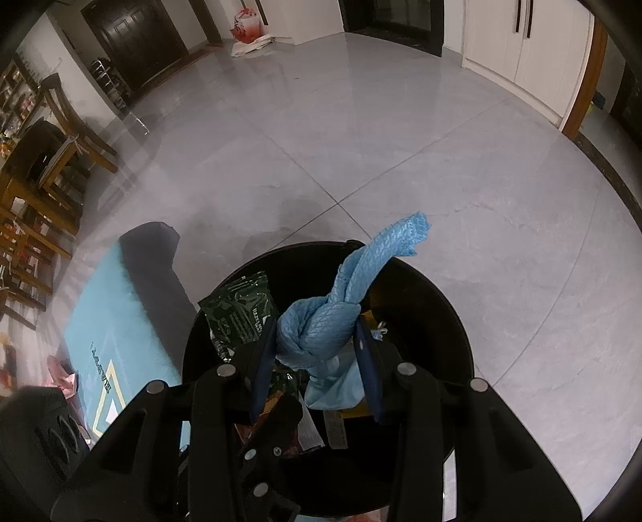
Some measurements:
Please compute the straight-line distance between the surface at (139, 206) and the surface at (287, 164).
About 69.4 cm

How long would a straight line from the surface at (142, 106) to the surface at (359, 286) be?
About 282.2 cm

the surface at (139, 206) further than 60 cm from cam
Yes

Who's farther from the camera here, the surface at (142, 106) or the surface at (287, 164)?
The surface at (142, 106)

Of the surface at (430, 312) and the surface at (118, 344), which lies nearer to the camera?
The surface at (430, 312)

depth of the surface at (373, 196)
About 62.1 cm

Checking: how far is the surface at (359, 286) from my camera right now?
About 11.6 cm

Between the surface at (118, 344) and the surface at (430, 312), what's the distance?
About 36.1 cm

